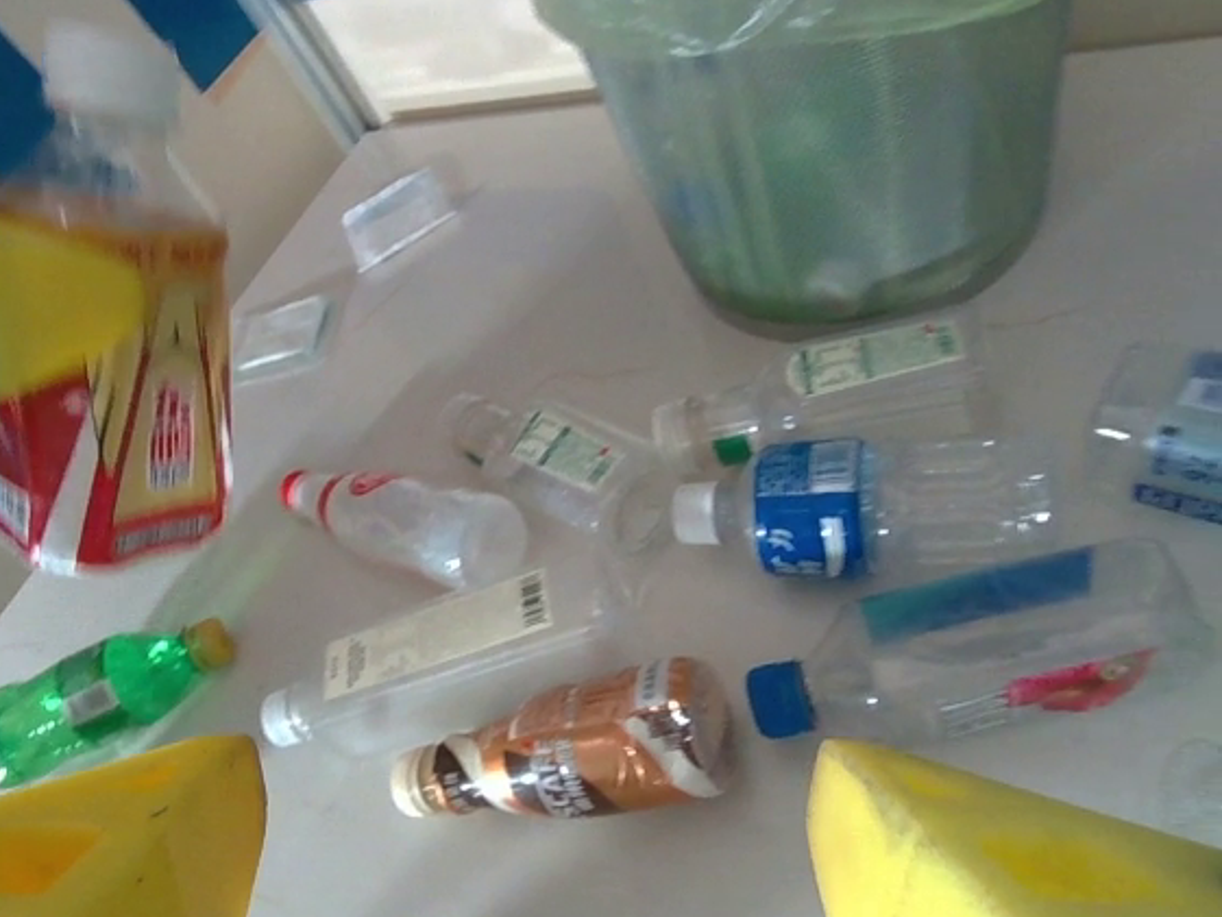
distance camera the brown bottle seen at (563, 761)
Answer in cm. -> It's 35.6cm away.
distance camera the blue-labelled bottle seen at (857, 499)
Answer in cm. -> It's 36.2cm away.
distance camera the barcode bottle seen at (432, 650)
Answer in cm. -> It's 41.4cm away.
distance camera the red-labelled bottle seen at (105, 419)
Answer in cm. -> It's 20.9cm away.
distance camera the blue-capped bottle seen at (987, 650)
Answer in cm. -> It's 32.1cm away.
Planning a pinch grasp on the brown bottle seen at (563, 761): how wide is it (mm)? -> I'd estimate 53mm.
